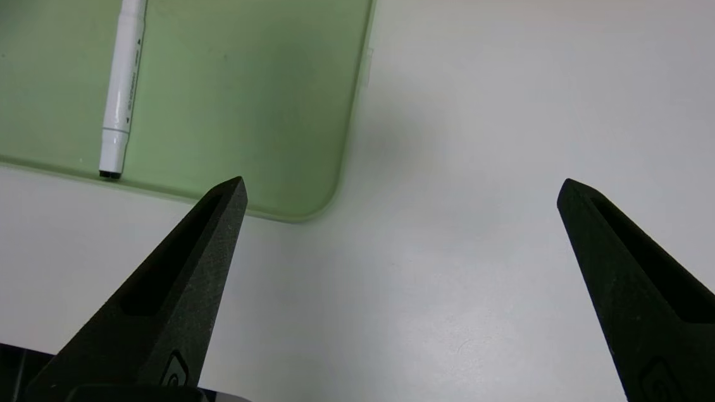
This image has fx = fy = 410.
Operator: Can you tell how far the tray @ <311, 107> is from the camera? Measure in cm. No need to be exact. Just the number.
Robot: 32
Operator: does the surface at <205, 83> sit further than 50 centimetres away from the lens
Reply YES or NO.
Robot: NO
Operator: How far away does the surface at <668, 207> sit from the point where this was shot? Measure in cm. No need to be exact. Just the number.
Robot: 30
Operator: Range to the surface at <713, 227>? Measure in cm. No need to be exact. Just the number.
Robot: 29
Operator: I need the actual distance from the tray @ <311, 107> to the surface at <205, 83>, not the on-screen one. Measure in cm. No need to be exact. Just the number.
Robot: 9
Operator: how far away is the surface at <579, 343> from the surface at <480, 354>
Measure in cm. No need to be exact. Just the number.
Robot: 7
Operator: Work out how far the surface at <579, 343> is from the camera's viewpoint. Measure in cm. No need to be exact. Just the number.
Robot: 30
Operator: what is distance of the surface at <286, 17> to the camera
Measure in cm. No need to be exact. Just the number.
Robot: 32
